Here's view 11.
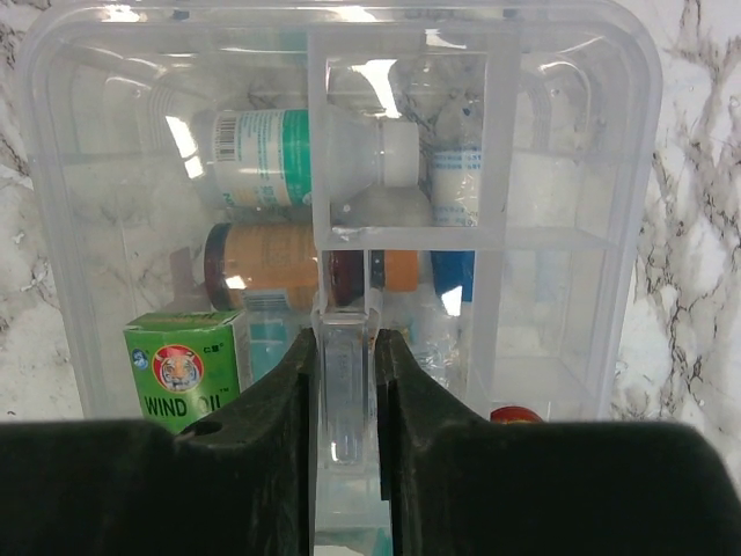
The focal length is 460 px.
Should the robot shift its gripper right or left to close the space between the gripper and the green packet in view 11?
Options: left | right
left
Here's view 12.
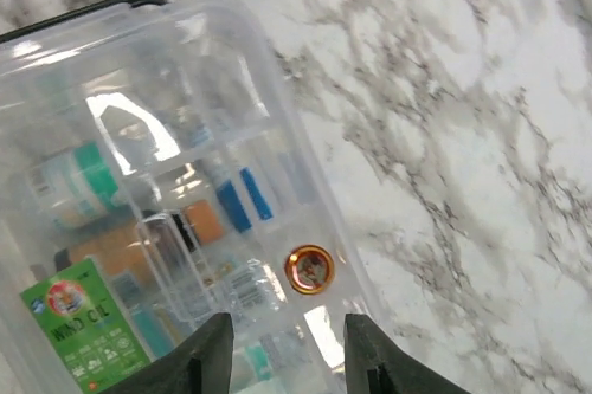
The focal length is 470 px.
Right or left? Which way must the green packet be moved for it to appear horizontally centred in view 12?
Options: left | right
right
